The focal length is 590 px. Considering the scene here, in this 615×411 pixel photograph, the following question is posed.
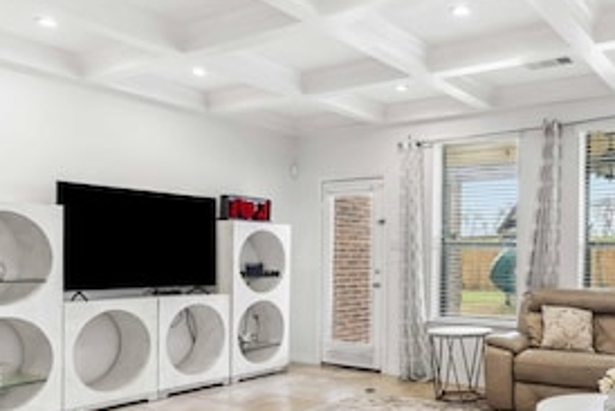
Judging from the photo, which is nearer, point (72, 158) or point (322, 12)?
point (322, 12)

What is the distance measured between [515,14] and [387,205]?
2.77 meters

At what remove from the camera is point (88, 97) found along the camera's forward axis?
553 cm

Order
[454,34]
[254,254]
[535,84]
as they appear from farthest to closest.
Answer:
[254,254], [535,84], [454,34]

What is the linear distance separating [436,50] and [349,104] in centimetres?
152

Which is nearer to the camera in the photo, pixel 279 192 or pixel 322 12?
pixel 322 12

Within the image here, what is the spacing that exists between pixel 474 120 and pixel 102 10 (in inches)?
132

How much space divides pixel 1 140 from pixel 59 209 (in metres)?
0.73

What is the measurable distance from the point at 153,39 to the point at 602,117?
12.0 ft

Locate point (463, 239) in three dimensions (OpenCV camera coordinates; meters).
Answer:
(1.64, 0.36, 5.92)

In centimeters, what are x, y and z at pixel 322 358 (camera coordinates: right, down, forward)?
(21, 177, 675)

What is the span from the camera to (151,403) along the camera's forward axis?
5.06 metres

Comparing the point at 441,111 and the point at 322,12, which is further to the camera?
the point at 441,111

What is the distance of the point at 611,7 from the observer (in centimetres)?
373

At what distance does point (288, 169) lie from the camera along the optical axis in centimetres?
716

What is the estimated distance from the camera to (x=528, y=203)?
5.33 meters

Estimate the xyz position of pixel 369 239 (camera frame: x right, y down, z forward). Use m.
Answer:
(0.74, 0.40, 6.61)

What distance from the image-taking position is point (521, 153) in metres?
5.43

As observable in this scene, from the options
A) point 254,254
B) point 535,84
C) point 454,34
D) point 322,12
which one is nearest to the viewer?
point 322,12

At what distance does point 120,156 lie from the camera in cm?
567

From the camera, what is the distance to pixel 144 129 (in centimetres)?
587

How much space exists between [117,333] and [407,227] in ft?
9.36

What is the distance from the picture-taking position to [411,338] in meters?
5.82
